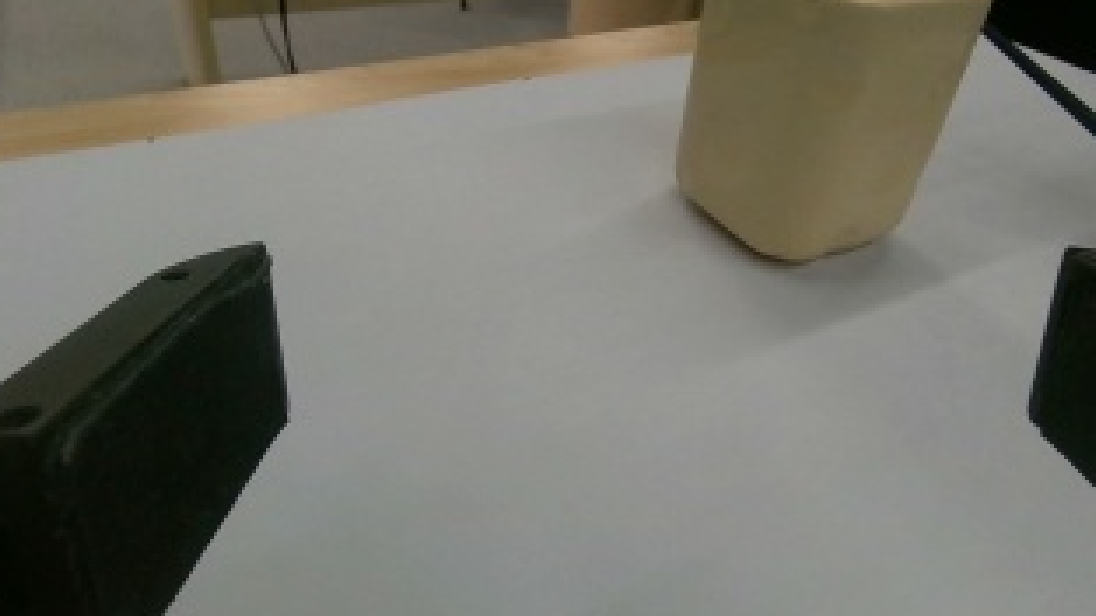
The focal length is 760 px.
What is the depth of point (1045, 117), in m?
0.47
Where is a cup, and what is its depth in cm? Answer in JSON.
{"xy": [842, 22], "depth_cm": 25.0}
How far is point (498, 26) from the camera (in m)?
2.52
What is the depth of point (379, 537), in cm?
20.0
